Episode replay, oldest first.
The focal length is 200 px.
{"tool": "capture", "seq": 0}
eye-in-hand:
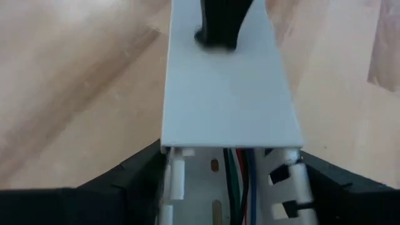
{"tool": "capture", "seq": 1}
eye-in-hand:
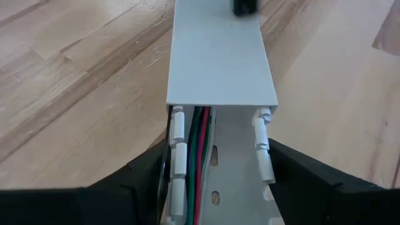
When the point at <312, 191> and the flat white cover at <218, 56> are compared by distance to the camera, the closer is the point at <312, 191>.
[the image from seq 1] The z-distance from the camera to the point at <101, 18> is 8 inches.
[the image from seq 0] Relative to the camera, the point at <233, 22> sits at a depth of 3 inches.
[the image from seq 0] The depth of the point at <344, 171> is 3 inches.
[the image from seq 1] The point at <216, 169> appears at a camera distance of 4 inches.
